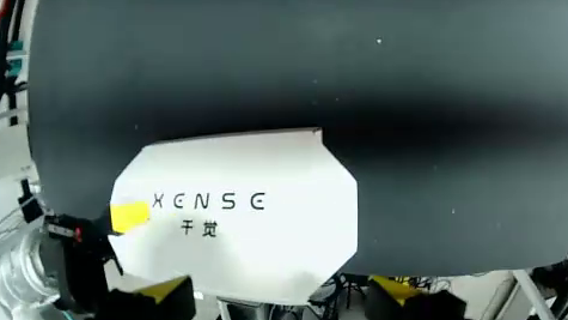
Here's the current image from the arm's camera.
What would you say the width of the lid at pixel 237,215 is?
6.2in
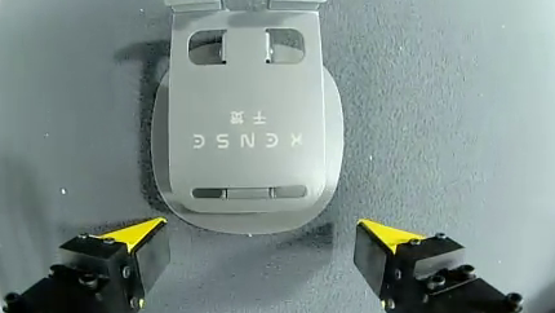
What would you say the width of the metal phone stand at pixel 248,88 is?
3.2in
